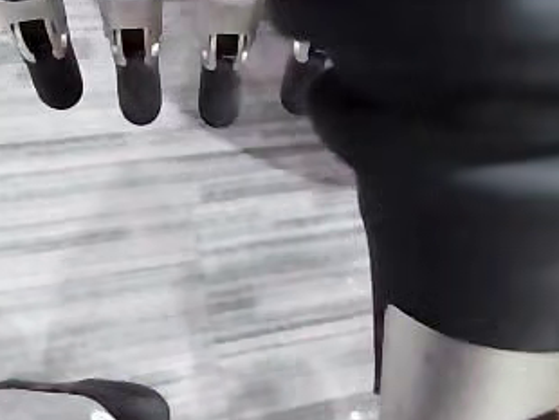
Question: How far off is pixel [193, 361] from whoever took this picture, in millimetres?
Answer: 596 millimetres, roughly.

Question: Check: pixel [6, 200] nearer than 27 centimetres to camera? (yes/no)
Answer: no

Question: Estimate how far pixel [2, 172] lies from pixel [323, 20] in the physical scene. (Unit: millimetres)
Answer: Looks like 601 millimetres.

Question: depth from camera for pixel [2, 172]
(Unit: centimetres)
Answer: Roughly 57.6 centimetres.

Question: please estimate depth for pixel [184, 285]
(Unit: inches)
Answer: The camera is 24.2 inches from pixel [184, 285].

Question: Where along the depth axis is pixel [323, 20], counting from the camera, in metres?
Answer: It's roughly 0.064 metres from the lens.

